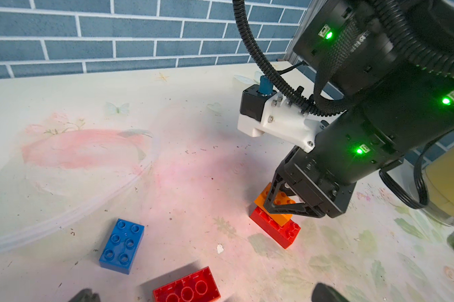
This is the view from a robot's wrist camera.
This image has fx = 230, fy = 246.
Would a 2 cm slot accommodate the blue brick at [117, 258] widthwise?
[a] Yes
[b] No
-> b
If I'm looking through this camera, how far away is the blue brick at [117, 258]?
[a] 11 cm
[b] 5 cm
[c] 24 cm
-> c
